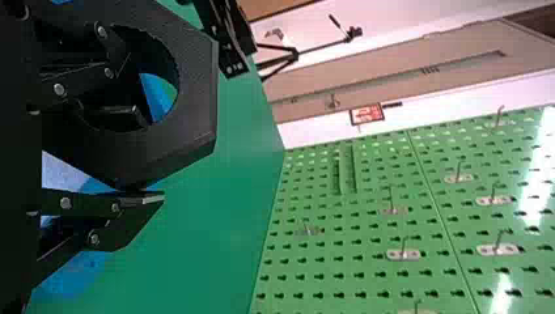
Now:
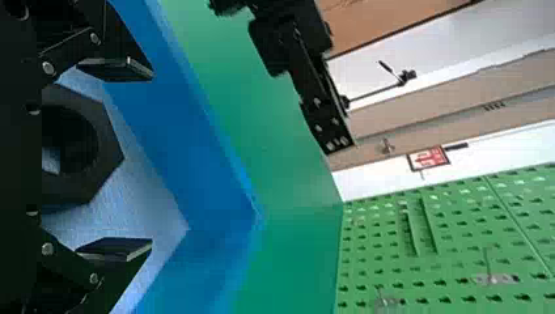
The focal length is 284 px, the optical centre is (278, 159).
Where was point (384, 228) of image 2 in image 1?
[317, 172]
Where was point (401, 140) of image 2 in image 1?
[346, 97]
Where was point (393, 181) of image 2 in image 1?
[334, 133]
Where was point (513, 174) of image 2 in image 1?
[428, 129]
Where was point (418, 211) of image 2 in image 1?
[347, 158]
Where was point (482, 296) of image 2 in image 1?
[384, 223]
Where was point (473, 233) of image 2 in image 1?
[387, 176]
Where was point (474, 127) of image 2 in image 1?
[410, 88]
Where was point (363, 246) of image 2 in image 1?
[297, 187]
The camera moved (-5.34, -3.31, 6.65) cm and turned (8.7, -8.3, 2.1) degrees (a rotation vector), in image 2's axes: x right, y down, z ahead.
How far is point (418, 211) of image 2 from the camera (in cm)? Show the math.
In image 1: (347, 158)
Lens distortion: small
Corrected for the turn = (347, 158) rotated by (-8.7, 8.3, -2.1) degrees = (394, 199)
Parallax in x = 394 - 418 = -24 px
Pixels from centre = 394 - 278 = 116 px
Depth = (focal length * move right - pixels from centre * move ahead) / parallax = (284 * (-5.34) - 116 * 6.65) / (-24) = (-1516.56 - 771.4) / (-24) = -2287.96 / (-24) = 95.3 cm
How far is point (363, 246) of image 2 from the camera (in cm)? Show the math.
In image 1: (297, 187)
Lens distortion: small
Corrected for the turn = (297, 187) rotated by (-8.7, 8.3, -2.1) degrees = (342, 231)
Parallax in x = 342 - 363 = -21 px
Pixels from centre = 342 - 278 = 64 px
Depth = (focal length * move right - pixels from centre * move ahead) / parallax = (284 * (-5.34) - 64 * 6.65) / (-21) = (-1516.56 - 425.6) / (-21) = -1942.16 / (-21) = 92.5 cm
